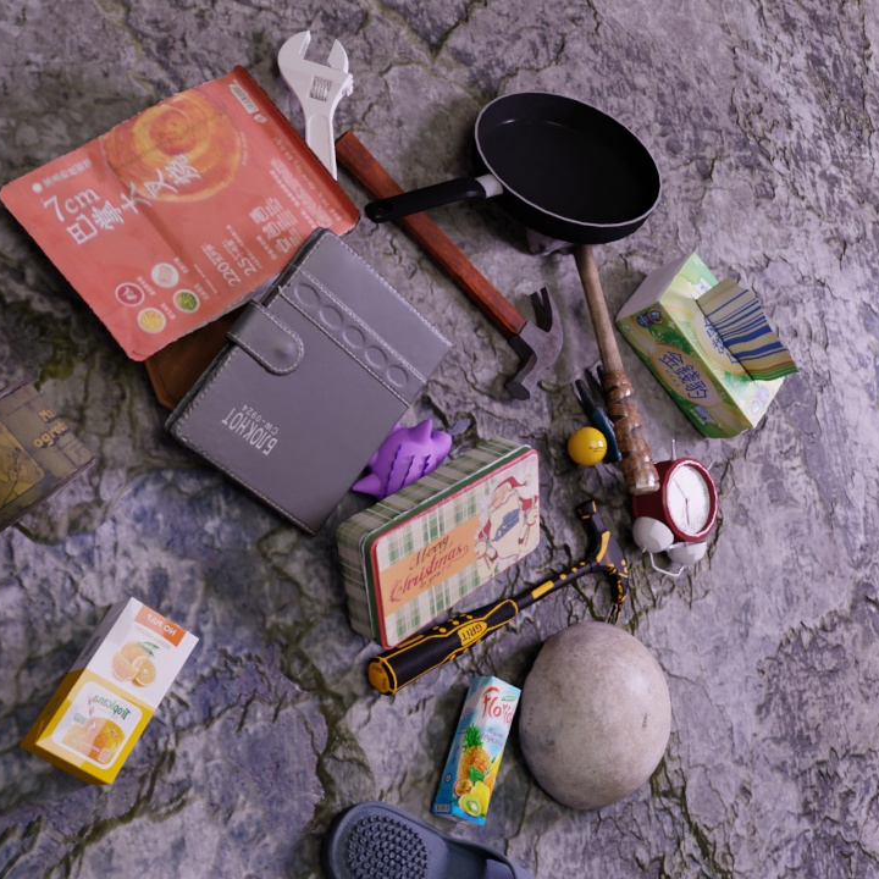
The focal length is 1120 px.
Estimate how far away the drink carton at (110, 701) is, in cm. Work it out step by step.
Edge pixels: (159, 613), (61, 768)
Real size parallel to the image plane: about 13.1 cm
Size in the image = sqrt((159 - 61)^2 + (768 - 613)^2) = 183 px
Depth = focal length * real size / size in the image = 1120 * 13.1 / 183 = 80.2 cm
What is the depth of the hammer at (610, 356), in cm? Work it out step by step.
Edge pixels: (577, 245), (645, 494)
Real size parallel to the image plane: about 27.3 cm
Size in the image = sqrt((645 - 577)^2 + (494 - 245)^2) = 258 px
Depth = focal length * real size / size in the image = 1120 * 27.3 / 258 = 118.5 cm
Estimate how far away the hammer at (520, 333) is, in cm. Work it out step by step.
Edge pixels: (348, 132), (535, 386)
Real size parallel to the image plane: about 31.0 cm
Size in the image = sqrt((535 - 348)^2 + (386 - 132)^2) = 315 px
Depth = focal length * real size / size in the image = 1120 * 31.0 / 315 = 110.2 cm
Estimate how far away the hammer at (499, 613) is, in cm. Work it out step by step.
Edge pixels: (386, 695), (610, 530)
Real size parallel to the image plane: about 26.0 cm
Size in the image = sqrt((610 - 386)^2 + (695 - 530)^2) = 278 px
Depth = focal length * real size / size in the image = 1120 * 26.0 / 278 = 104.7 cm
